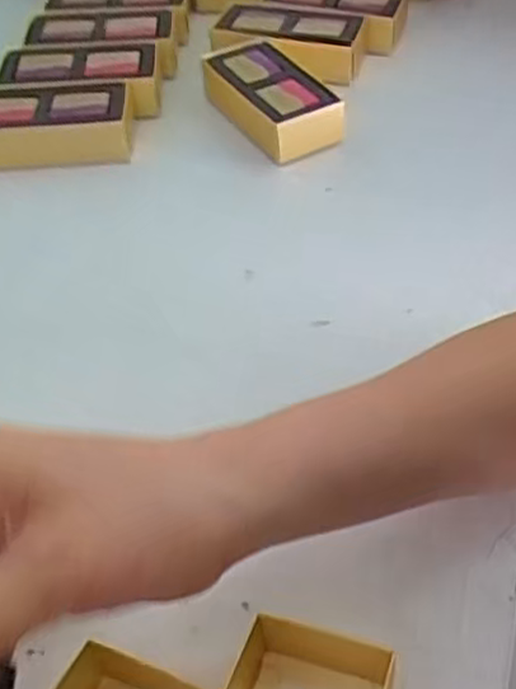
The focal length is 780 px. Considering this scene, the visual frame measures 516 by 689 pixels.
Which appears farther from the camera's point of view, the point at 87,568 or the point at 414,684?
the point at 414,684

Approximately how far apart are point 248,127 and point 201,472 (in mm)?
395

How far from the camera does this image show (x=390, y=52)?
64.5cm

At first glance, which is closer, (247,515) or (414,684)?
(247,515)

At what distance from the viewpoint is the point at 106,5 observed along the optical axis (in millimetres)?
666

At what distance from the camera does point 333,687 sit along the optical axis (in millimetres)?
292

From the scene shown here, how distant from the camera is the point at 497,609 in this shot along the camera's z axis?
0.312 metres

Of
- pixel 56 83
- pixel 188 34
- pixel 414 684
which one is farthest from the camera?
pixel 188 34

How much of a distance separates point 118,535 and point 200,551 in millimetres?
28

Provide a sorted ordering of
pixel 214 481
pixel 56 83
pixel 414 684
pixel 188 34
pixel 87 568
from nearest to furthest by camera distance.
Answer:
pixel 87 568 < pixel 214 481 < pixel 414 684 < pixel 56 83 < pixel 188 34

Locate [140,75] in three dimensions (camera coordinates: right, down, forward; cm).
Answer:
(-8.1, -18.9, 58.2)

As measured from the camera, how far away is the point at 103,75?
58.1 cm

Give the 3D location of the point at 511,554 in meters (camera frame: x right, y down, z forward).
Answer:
(0.111, 0.092, 0.328)

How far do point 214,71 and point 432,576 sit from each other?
0.406m

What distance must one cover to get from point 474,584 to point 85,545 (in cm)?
18.6

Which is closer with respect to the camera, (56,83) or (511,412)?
(511,412)

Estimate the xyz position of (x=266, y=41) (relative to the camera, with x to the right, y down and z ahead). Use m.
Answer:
(0.008, -0.225, 0.608)

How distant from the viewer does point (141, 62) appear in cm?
59.1

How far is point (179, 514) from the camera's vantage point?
0.217 metres

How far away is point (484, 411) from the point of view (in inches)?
11.50

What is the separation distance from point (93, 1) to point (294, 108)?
0.233 metres

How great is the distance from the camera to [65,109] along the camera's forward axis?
21.79 inches

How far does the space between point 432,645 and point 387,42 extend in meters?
0.496
